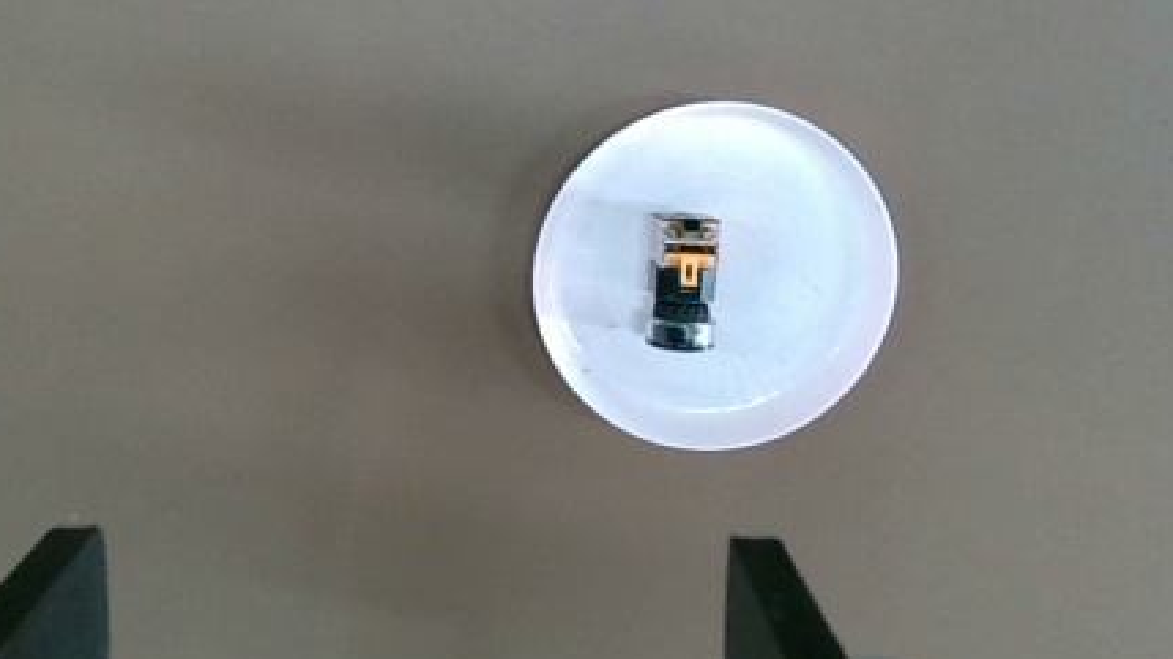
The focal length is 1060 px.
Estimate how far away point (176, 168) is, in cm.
55.0
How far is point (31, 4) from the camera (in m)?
0.533
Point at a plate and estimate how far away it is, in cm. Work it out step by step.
Location: (807, 239)
Endpoints: (534, 276), (895, 276)
Apparent size = 895 - 534 = 361 px
Actual size: about 18.4 cm
Distance = focal length * actual size / apparent size = 1060 * 18.4 / 361 = 54.0 cm
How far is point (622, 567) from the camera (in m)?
0.593
